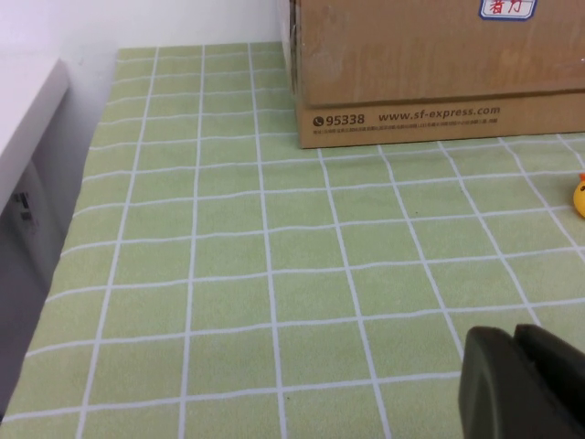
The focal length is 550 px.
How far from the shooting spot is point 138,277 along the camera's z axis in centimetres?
34.4

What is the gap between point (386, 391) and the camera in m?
0.280

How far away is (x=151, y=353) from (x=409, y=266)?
0.535 ft

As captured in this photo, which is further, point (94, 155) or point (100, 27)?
point (100, 27)

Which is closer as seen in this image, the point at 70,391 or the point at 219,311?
the point at 70,391

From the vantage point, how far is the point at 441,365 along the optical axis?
291 mm

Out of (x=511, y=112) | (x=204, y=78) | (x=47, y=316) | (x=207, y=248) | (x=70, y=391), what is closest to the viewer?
(x=70, y=391)

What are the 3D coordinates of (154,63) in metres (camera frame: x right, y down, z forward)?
(-0.139, -0.170, 0.577)

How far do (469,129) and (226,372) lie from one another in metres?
0.283

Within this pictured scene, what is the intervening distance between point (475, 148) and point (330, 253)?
171 millimetres

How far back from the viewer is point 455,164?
1.411 feet

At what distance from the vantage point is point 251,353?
0.981ft

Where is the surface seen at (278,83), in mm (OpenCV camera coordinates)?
(-11, -140, 538)

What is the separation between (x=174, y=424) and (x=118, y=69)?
414 mm

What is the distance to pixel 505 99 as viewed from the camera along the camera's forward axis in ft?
1.401

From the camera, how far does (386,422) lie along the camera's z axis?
0.877 ft

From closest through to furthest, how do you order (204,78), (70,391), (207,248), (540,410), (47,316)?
1. (540,410)
2. (70,391)
3. (47,316)
4. (207,248)
5. (204,78)

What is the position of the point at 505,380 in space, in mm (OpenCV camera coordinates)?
(34, 24, 87)

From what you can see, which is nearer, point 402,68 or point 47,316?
point 47,316

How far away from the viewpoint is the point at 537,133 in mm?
454

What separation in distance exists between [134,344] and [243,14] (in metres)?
0.407

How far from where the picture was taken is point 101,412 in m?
0.274

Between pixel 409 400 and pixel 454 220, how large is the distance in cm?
14.7
